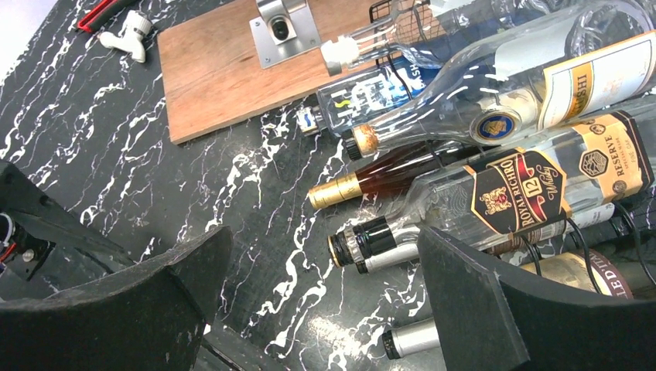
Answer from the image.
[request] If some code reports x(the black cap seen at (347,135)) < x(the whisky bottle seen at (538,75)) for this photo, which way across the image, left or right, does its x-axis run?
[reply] Right.
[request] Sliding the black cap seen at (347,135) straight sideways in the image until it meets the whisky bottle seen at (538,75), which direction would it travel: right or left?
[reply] Right.
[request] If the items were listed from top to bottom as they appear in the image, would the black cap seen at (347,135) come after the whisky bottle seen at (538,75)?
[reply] Yes.
